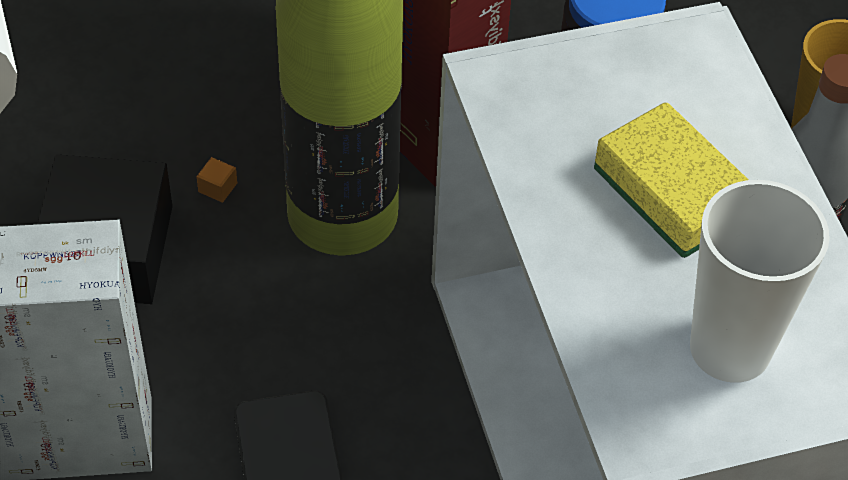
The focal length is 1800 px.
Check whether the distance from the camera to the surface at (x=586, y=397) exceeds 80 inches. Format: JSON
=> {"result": false}
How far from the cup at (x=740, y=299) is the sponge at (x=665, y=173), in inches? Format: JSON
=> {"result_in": 6.0}
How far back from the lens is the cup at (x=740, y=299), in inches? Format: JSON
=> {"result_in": 37.8}
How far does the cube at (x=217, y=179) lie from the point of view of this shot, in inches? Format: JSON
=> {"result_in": 55.7}
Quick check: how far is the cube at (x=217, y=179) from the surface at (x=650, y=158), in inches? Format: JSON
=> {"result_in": 17.2}
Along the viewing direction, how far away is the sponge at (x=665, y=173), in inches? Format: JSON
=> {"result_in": 43.0}
